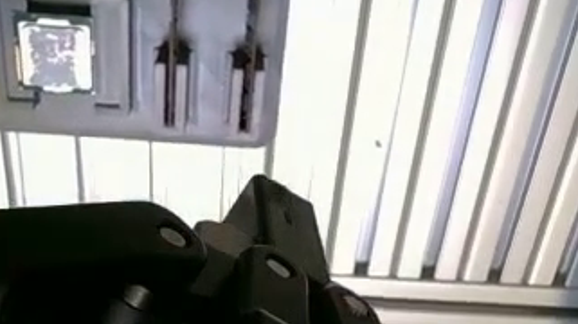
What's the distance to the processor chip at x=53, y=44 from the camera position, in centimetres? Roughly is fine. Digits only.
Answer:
33
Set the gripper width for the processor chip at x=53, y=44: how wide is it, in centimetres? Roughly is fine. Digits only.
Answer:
3
